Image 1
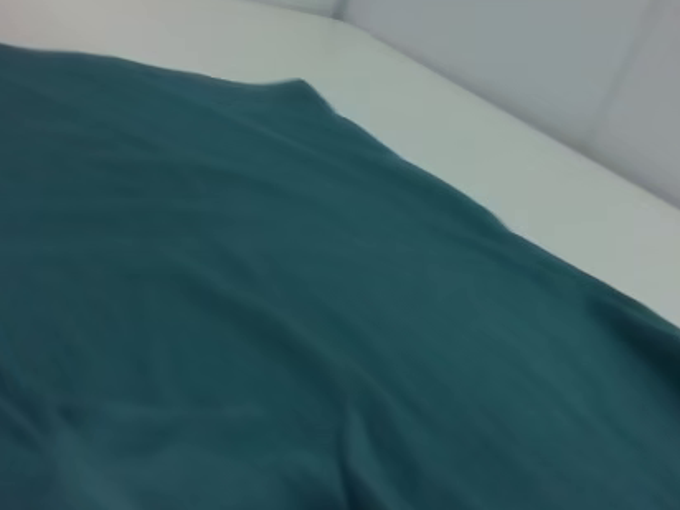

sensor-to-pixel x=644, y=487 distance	0.416 meters
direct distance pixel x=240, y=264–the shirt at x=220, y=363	0.098 meters
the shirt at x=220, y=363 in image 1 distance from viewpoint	0.385 meters
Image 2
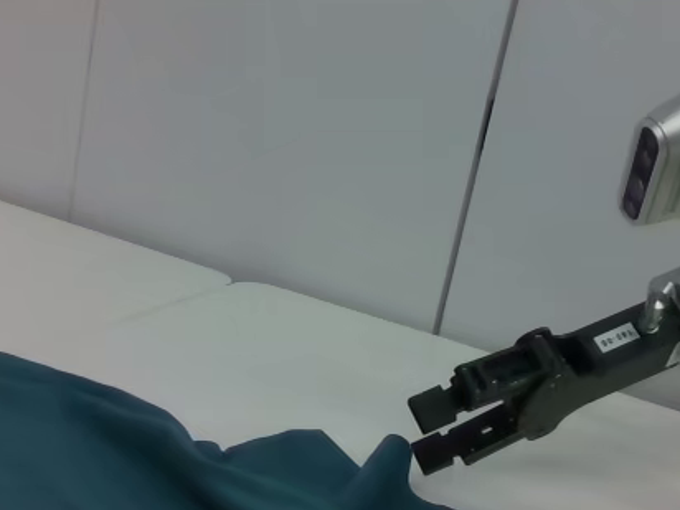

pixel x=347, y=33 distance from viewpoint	0.867 meters
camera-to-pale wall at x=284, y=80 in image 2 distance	0.892 meters
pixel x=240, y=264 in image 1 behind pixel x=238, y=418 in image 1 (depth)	0.121 meters
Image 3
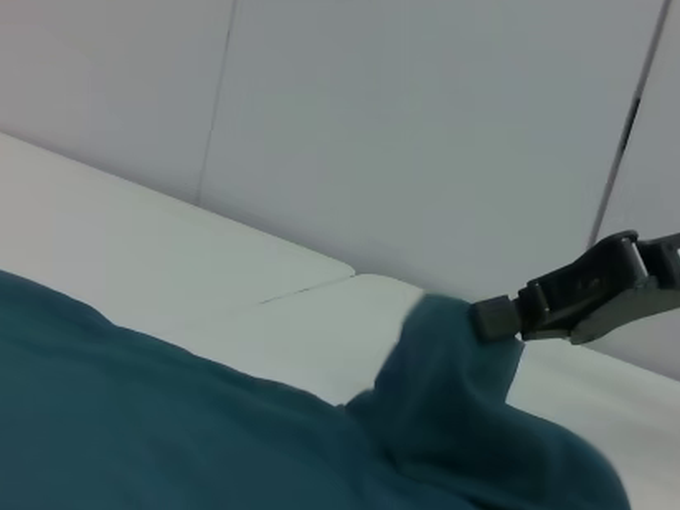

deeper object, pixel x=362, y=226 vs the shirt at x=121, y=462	Pixel x=362, y=226
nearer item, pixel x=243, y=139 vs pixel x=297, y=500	Pixel x=297, y=500
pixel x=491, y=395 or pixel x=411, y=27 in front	Pixel x=491, y=395
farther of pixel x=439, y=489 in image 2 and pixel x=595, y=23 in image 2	Pixel x=595, y=23 in image 2
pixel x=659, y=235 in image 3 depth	0.824 meters
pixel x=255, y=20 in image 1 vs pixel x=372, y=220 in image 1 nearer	Pixel x=372, y=220 in image 1
